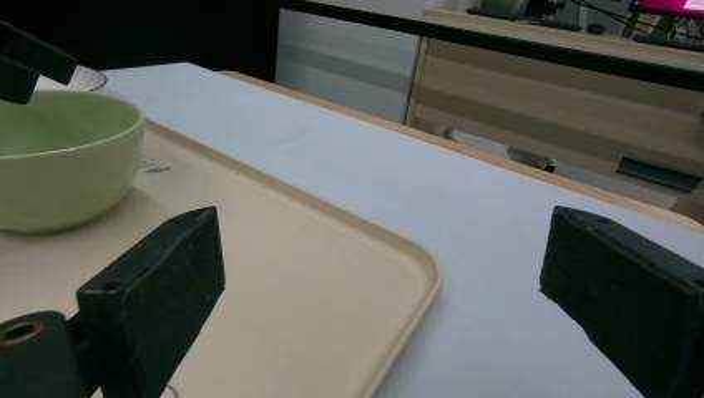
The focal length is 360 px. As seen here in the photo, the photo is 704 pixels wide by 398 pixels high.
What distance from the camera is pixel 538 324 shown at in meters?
0.22

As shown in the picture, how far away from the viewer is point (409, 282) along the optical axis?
0.764ft

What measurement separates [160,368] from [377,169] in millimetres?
322

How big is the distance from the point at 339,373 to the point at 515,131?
1375 millimetres

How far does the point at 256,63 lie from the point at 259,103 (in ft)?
4.30

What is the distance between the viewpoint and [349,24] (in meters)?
1.51

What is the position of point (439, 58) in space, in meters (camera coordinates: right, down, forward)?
(0.340, -0.542, 1.394)

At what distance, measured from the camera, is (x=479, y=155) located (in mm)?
493

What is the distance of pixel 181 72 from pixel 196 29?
0.95 meters

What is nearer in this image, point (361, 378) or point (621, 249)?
point (621, 249)

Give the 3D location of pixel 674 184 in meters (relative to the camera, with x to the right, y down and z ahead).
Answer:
(1.039, -0.044, 1.151)

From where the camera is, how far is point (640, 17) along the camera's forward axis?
1528mm

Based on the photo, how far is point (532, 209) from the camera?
345mm

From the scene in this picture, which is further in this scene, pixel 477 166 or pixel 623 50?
pixel 623 50

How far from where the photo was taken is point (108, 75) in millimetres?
541

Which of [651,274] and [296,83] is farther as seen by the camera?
[296,83]

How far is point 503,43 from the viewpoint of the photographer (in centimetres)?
101.8

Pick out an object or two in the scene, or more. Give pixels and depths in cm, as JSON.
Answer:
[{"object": "bowl", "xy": [58, 166], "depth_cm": 20.3}]
